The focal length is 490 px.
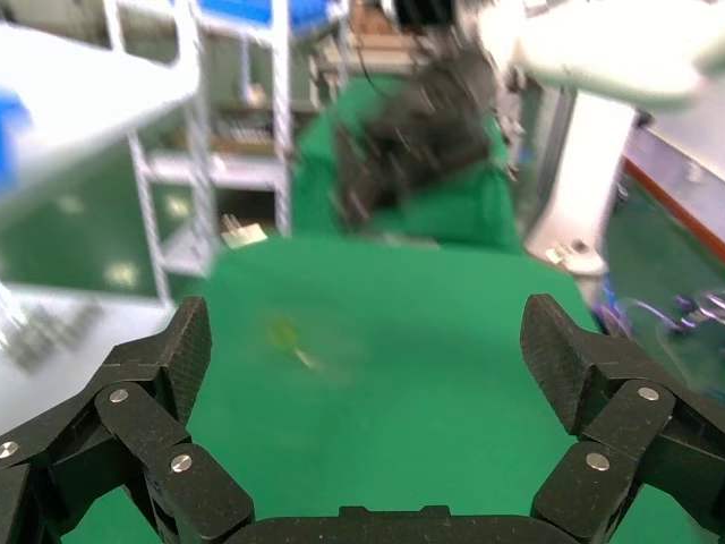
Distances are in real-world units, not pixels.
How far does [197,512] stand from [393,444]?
469mm

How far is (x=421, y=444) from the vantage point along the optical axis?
1.702 ft

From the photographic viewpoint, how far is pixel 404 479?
0.48 meters

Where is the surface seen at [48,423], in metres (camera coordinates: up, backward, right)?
(-0.031, -0.095, -0.064)

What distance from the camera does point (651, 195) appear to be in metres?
3.33

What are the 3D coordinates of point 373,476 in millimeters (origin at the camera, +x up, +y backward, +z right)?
(-202, -484, 10)

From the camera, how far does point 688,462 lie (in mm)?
101

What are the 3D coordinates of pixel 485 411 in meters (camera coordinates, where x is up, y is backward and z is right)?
(-0.157, -0.560, 0.137)

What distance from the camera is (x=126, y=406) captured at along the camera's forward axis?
0.10 metres

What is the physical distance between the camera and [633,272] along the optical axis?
2.49 m

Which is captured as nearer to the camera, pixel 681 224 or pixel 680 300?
pixel 680 300

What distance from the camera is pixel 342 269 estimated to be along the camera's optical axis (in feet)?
2.71

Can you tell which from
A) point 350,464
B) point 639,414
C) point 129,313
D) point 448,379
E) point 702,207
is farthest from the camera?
point 702,207

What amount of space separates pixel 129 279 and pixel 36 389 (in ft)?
5.46

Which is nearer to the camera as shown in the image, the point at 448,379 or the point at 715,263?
the point at 448,379

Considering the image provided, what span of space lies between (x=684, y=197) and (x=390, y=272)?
9.663 feet

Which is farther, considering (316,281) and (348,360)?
(316,281)

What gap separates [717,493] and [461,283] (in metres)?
0.70

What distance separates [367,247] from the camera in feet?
2.93

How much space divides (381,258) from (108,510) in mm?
557

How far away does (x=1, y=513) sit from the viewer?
0.245ft

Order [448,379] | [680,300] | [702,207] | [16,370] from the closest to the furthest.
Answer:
[448,379] < [16,370] < [680,300] < [702,207]

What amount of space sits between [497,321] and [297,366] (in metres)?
0.29
